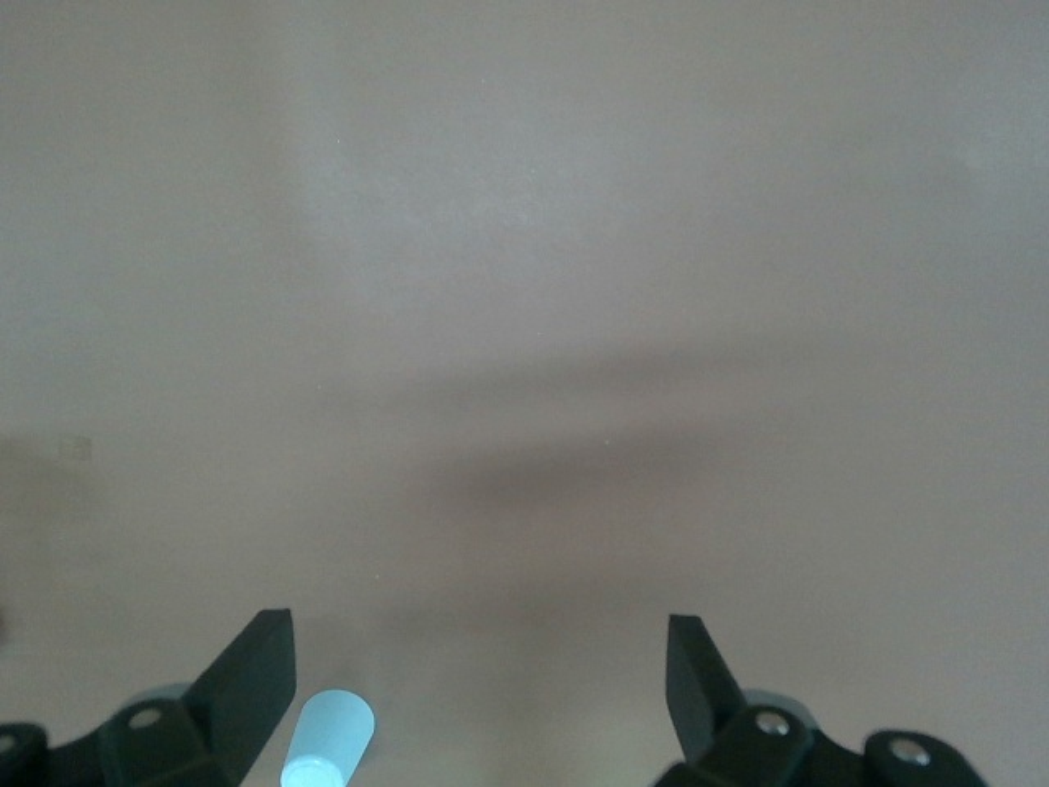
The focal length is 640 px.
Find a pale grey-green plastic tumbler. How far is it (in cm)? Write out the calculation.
Position in the image: (336, 720)
Opposite edges: (294, 732), (361, 754)
Apparent span = sqrt((361 - 294)^2 + (754 - 732)^2) = 71 px
Physical span: about 6.5 cm
Distance = focal length * physical span / apparent span = 640 * 6.5 / 71 = 58.6 cm
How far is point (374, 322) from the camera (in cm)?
56.5
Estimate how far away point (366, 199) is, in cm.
54.4
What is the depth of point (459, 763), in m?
0.652
